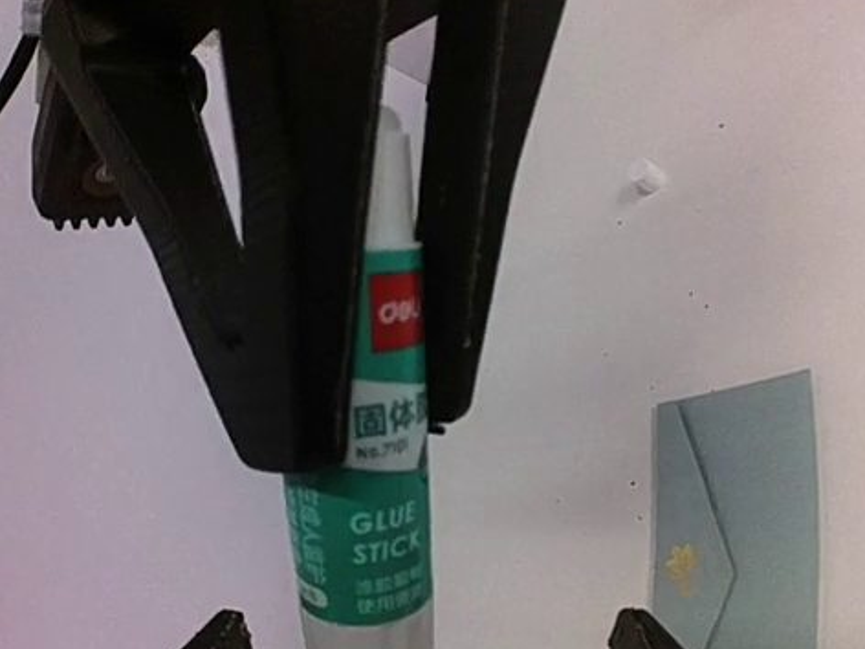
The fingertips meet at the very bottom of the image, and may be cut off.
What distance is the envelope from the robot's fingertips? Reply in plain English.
approx 28.3 centimetres
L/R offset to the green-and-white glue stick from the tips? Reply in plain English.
Roughly 0.9 centimetres left.
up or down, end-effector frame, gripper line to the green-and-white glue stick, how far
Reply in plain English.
Around 3.7 centimetres up, I think.
